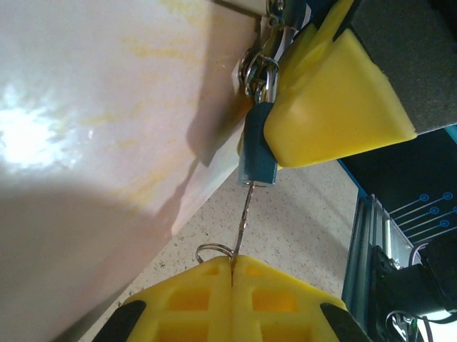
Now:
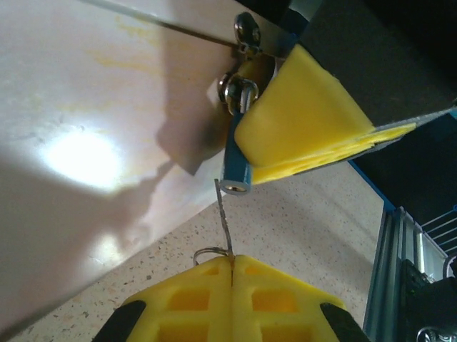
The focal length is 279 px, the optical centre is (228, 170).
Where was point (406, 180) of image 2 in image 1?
[380, 169]
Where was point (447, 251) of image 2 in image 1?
[410, 237]
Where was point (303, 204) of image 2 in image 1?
[287, 189]
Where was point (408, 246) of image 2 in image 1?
[377, 232]
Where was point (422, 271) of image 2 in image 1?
[389, 256]
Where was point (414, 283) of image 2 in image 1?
[383, 269]
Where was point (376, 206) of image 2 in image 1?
[352, 193]
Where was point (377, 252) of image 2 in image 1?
[351, 238]
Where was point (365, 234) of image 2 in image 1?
[342, 221]
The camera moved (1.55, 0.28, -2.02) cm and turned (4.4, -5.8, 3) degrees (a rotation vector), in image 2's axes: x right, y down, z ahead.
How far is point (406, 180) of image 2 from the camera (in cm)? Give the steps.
Match in image 1: (380, 169)
Lens distortion: small
Without the rotation = (380, 169) rotated by (-4.4, 5.8, -3) degrees = (419, 182)
Disparity in x = 419 − 406 = 13 px
Pixels from centre = 419 − 228 = 191 px
Depth = (focal length × move right − pixels from centre × move ahead) ÷ disparity = (279 × 1.55 − 191 × (-2.02)) ÷ 13 = (432.45 − (-385.82)) ÷ 13 = 818.27 ÷ 13 = 62.9 cm
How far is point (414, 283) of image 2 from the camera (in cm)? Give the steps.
Match in image 1: (383, 269)
Lens distortion: small
Without the rotation = (383, 269) rotated by (-4.4, 5.8, -3) degrees = (434, 292)
Disparity in x = 434 − 414 = 20 px
Pixels from centre = 434 − 228 = 206 px
Depth = (focal length × move right − pixels from centre × move ahead) ÷ disparity = (279 × 1.55 − 206 × (-2.02)) ÷ 20 = (432.45 − (-416.12)) ÷ 20 = 848.57 ÷ 20 = 42.4 cm
